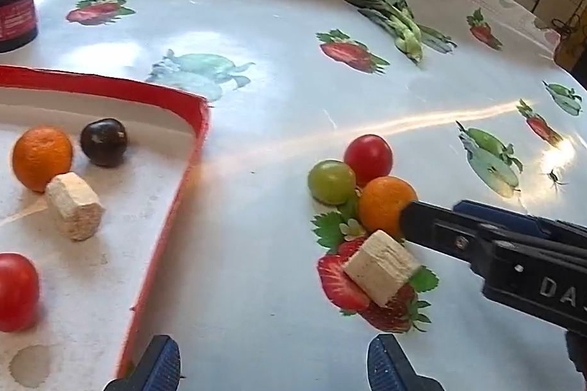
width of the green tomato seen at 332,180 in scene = 3 cm
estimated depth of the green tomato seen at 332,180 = 22 cm
